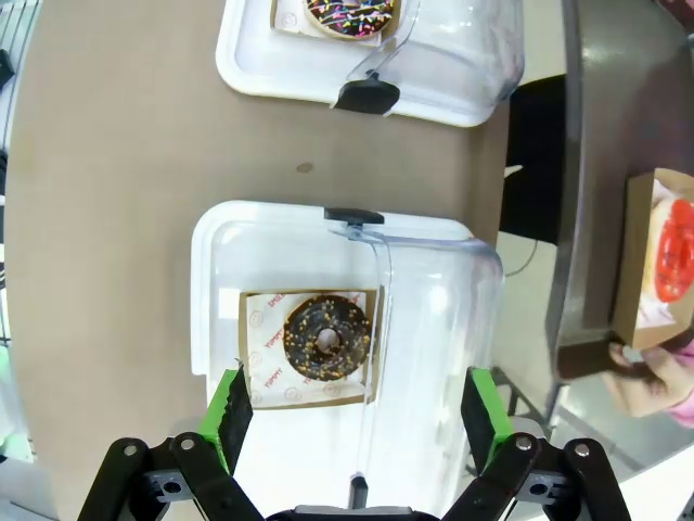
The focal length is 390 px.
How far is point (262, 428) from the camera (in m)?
0.428
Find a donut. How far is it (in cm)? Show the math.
Position in the image: (326, 339)
Edge pixels: (283, 338), (370, 338)
Size in the image = 370 - 283 = 87 px
True size ~ 9.0 cm
Depth = focal length * true size / size in the image = 390 * 9.0 / 87 = 40.3 cm
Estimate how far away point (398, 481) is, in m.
0.487
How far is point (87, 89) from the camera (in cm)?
32.7
